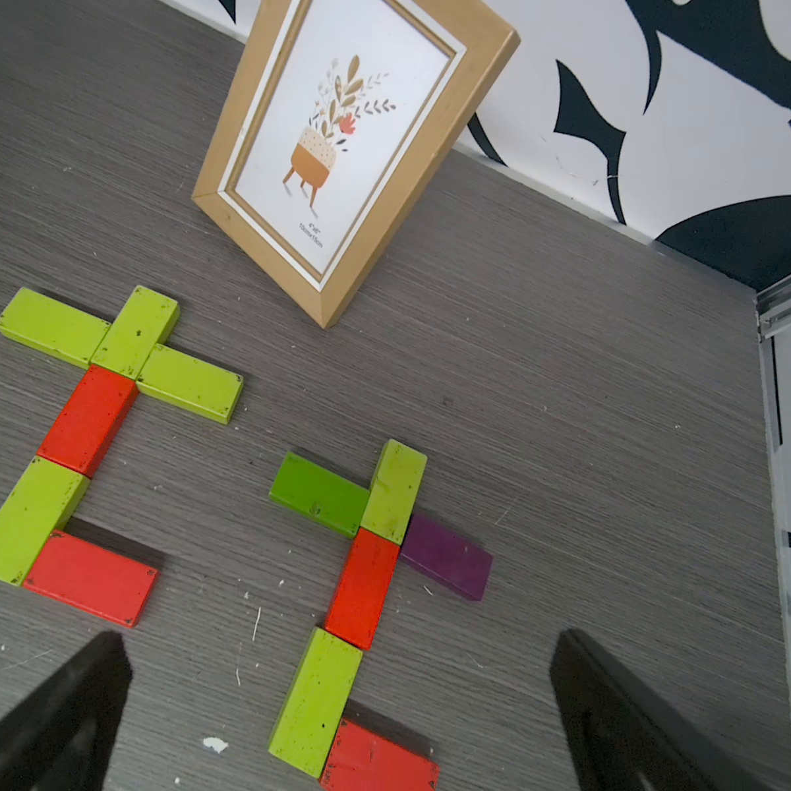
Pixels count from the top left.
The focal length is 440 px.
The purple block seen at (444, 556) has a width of 3 cm.
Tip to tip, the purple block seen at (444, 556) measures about 6 cm.
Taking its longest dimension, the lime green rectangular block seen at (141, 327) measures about 6 cm.
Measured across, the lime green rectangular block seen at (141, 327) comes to 3 cm.
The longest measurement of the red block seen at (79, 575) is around 6 cm.
